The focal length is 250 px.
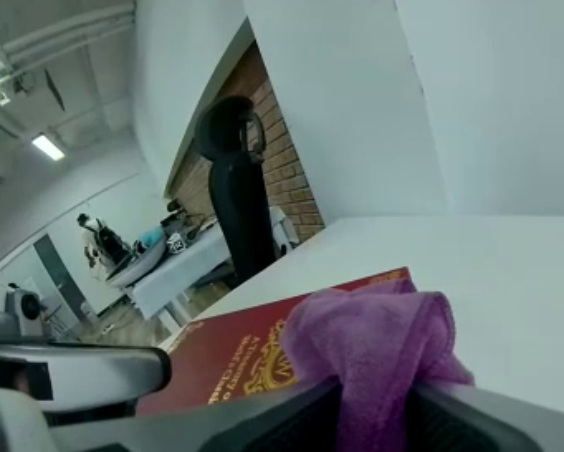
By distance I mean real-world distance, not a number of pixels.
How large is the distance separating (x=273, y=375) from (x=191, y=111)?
1.563m

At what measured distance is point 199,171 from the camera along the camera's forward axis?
7.711ft

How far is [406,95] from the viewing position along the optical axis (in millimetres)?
337

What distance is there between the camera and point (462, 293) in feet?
0.643

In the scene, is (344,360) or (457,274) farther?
(457,274)

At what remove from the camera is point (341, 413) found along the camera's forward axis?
83 millimetres

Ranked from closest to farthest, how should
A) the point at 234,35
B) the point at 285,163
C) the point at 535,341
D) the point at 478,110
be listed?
the point at 535,341 → the point at 478,110 → the point at 234,35 → the point at 285,163

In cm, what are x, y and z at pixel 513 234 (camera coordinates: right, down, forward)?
(29.1, 0.5, 22.6)

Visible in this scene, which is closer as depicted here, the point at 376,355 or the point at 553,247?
the point at 376,355

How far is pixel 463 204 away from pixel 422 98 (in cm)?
18.4

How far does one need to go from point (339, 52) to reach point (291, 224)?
987mm

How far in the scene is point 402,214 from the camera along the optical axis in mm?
446

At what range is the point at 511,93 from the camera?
0.205 metres

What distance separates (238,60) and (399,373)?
3.875 ft

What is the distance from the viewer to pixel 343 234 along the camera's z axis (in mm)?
499

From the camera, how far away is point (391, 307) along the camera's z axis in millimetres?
99

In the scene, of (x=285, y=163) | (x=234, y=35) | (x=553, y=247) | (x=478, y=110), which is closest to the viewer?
(x=553, y=247)

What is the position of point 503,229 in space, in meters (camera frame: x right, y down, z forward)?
(0.293, -0.002, 0.246)

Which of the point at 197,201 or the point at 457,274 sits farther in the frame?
the point at 197,201

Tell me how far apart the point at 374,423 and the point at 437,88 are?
400mm

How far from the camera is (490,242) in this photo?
24.0 centimetres

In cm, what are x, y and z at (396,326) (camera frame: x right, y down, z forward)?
(4.5, 4.2, 9.0)

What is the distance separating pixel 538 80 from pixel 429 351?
343 mm
